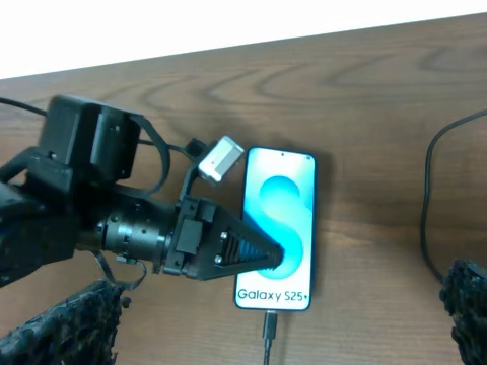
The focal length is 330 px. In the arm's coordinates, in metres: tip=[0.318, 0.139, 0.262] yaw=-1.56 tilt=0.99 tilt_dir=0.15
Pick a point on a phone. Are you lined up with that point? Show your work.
Phone: at (279, 170)
Going straight down, the gripper lands at: (327, 359)
Offset right in the image ~ -0.030 m
Offset up in the image ~ 0.172 m
Image right, in the arm's axes = (cos(yaw), sin(yaw)) = (cos(-1.56), sin(-1.56)) = (0.011, -1.000)
Image up, in the arm's axes = (-sin(yaw), cos(yaw)) = (1.000, 0.011)
Move = offset right * image right + offset up * image up = -0.030 * (0.011, -1.000) + 0.172 * (1.000, 0.011) = (0.172, 0.032) m
New position = tip + move = (0.318, 0.139) + (0.172, 0.032) = (0.490, 0.171) m
Distance to move = sqrt(0.172**2 + 0.032**2) = 0.175 m
Lined up (within 0.02 m)? 0.175 >= 0.02, so no
